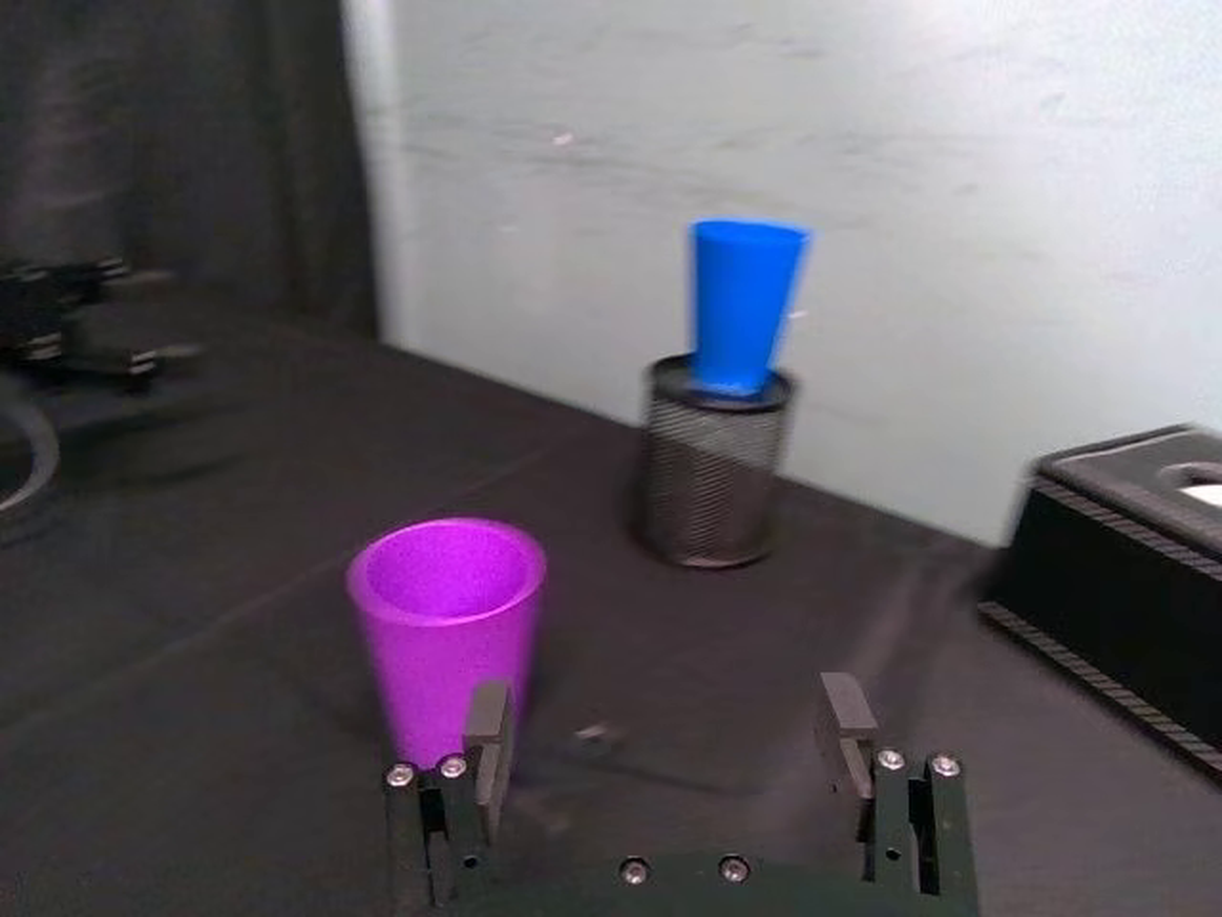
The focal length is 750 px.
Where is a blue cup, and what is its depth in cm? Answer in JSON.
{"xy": [743, 306], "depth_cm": 38.4}
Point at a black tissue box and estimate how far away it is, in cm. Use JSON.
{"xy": [1127, 572], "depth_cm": 31.8}
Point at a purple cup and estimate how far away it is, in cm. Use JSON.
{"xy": [447, 631], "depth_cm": 23.6}
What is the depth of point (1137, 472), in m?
0.341
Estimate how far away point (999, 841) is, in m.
0.271
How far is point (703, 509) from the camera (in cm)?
40.7
